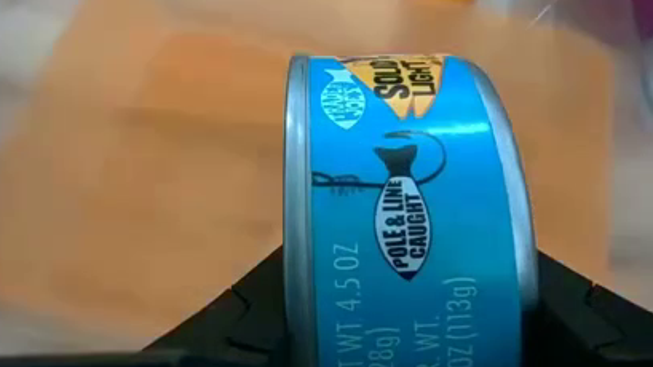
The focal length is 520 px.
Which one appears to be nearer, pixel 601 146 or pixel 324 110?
pixel 324 110

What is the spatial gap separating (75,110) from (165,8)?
0.274ft

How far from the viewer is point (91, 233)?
27.1 cm

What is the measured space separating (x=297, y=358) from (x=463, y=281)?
24 millimetres

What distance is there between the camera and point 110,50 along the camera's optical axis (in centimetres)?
27.3

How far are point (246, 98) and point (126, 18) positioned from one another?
0.248 feet

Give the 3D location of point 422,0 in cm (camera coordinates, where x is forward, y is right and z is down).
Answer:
(25.3, 4.8, -9.1)

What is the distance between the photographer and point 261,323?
0.07 meters

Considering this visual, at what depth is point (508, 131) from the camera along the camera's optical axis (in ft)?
0.26

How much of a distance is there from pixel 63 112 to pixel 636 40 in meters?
0.35

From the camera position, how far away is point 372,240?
2.76 inches

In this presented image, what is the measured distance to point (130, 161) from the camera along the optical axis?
0.939 ft

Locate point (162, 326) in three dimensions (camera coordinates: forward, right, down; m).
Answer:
(0.257, -0.078, 0.068)

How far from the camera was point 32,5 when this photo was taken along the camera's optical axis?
1.048ft

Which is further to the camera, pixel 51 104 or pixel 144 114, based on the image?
pixel 144 114

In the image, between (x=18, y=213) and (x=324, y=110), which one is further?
(x=18, y=213)

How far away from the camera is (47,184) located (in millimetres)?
280
